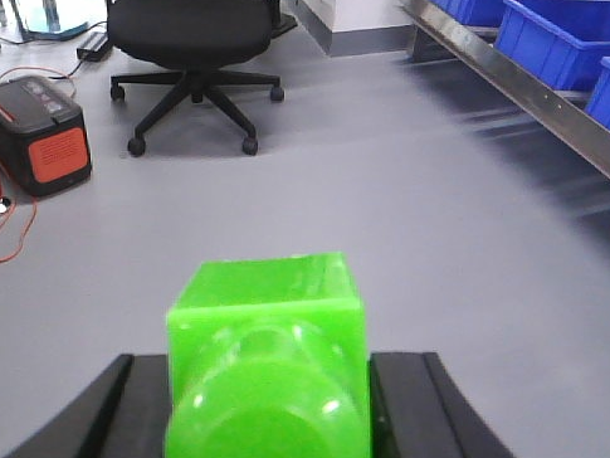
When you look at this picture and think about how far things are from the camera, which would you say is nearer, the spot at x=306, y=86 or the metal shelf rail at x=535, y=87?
The metal shelf rail at x=535, y=87.

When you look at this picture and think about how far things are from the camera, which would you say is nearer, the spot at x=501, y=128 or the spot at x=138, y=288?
The spot at x=138, y=288.

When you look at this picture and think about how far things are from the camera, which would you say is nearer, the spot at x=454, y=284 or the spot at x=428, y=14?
The spot at x=454, y=284.

